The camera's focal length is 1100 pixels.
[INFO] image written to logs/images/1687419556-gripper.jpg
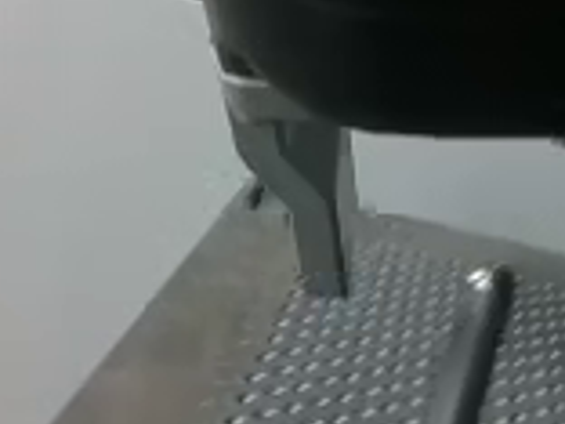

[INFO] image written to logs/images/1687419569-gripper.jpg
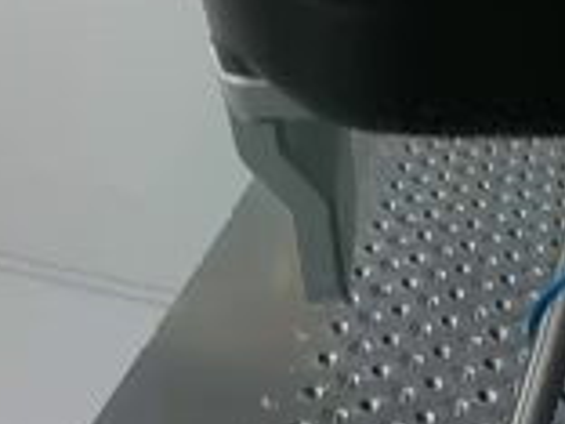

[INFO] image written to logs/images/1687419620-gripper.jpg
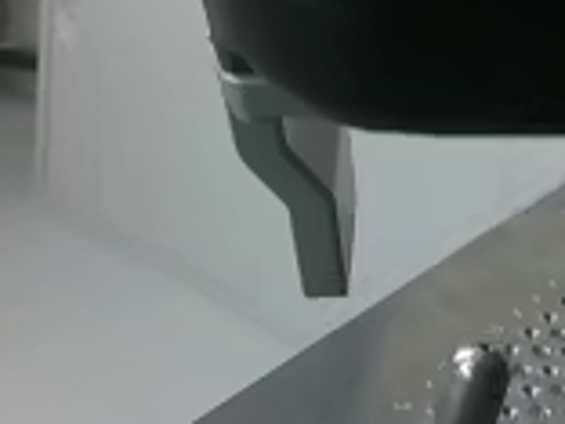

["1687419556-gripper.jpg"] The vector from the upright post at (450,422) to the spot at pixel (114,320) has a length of 1112 millimeters.
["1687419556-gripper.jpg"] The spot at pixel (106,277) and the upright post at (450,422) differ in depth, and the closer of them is the upright post at (450,422).
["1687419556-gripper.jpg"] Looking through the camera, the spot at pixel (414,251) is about 673 millimeters away.
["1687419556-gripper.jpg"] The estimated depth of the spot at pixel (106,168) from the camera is 1256 millimeters.
